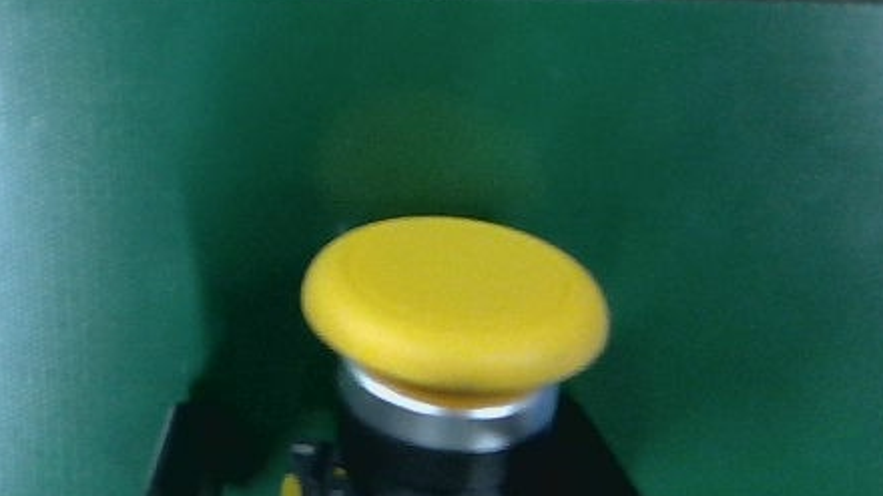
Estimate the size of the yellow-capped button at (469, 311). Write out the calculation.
Physical size ≈ 3.9 cm
Opposite edges: (304, 311), (607, 311)
Apparent size = 607 − 304 = 303 px
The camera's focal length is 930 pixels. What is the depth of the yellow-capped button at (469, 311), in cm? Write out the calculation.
Distance = focal length × physical size ÷ apparent size = 930 × 3.9 ÷ 303 = 12.0 cm
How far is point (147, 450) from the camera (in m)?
0.155
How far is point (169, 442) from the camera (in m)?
0.141
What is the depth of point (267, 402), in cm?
15.0
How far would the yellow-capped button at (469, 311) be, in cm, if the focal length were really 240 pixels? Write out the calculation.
Distance = focal length × physical size ÷ apparent size = 240 × 3.9 ÷ 303 = 3.1 cm
